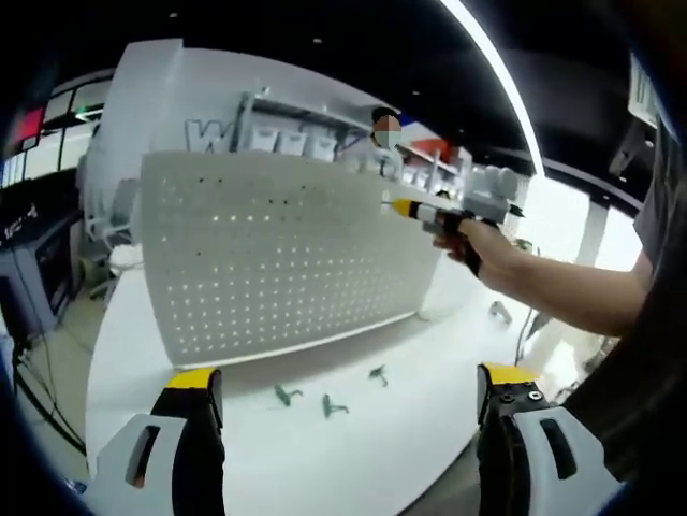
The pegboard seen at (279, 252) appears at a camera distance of 353 millimeters.
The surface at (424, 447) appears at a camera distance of 274 millimeters.
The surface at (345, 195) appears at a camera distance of 380 millimeters.
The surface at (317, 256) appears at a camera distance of 398 millimeters.
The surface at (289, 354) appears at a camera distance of 443 millimeters.
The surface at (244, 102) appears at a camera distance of 1895 millimeters.
